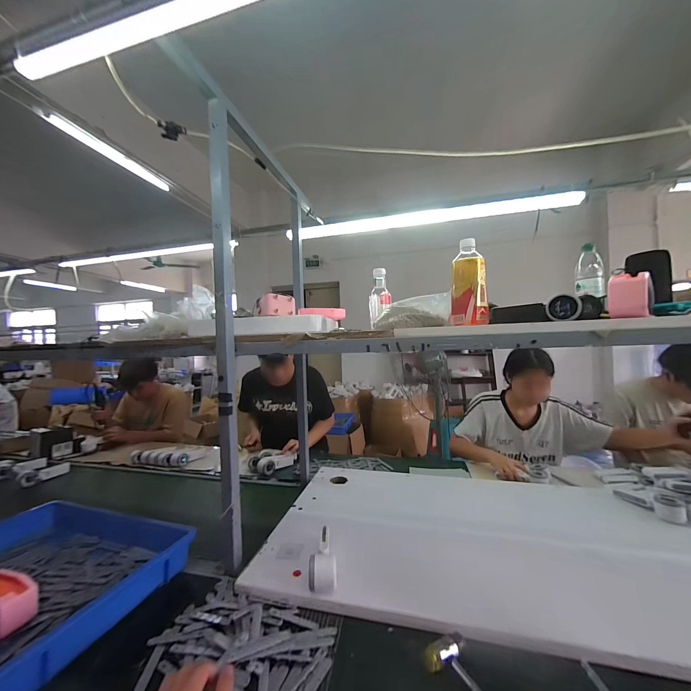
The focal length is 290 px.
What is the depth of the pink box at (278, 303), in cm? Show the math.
Edges: (256, 304), (295, 304)
Physical size ~ 11.0 cm
Size in the image = 295 - 256 = 39 px
Distance from the camera = focal length * physical size / size in the image = 290 * 11.0 / 39 = 81.8 cm
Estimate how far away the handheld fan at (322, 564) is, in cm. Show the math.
Edges: (323, 526), (323, 594)
Physical size ~ 15.1 cm
Size in the image = 594 - 526 = 68 px
Distance from the camera = focal length * physical size / size in the image = 290 * 15.1 / 68 = 64.4 cm
